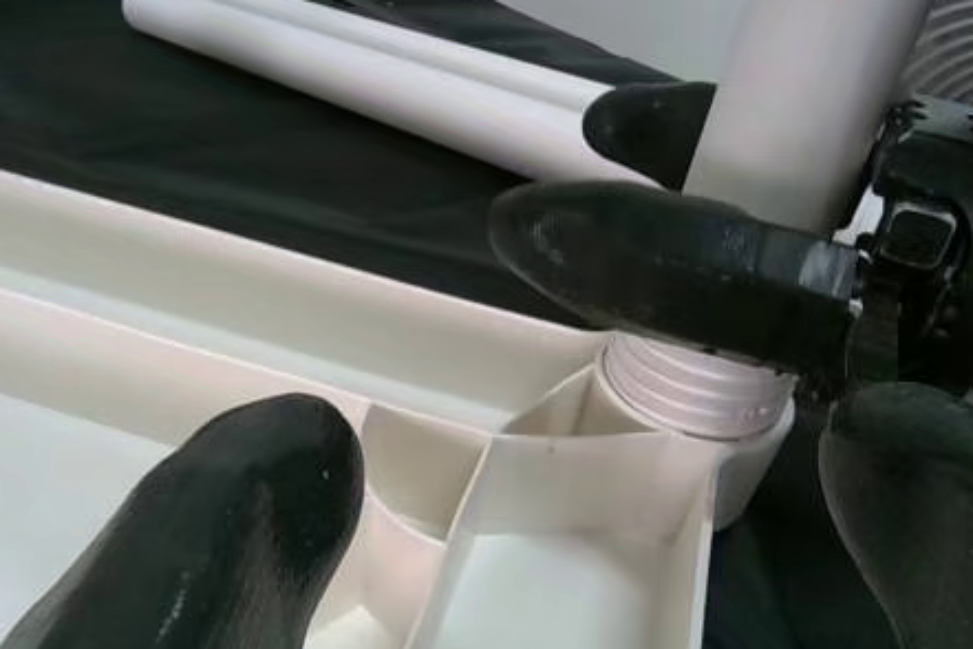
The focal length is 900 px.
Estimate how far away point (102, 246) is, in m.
0.241
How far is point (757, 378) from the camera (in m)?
0.197
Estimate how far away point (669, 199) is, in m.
0.149
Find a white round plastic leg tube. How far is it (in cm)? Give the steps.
Position in the image: (526, 135)
Endpoints: (374, 117), (393, 56)
Apparent span = sqrt((393 - 374)^2 + (117 - 56)^2) = 64 px
Real span ≈ 2.6 cm
Distance from the camera = focal length * real span / apparent span = 900 * 2.6 / 64 = 36.6 cm
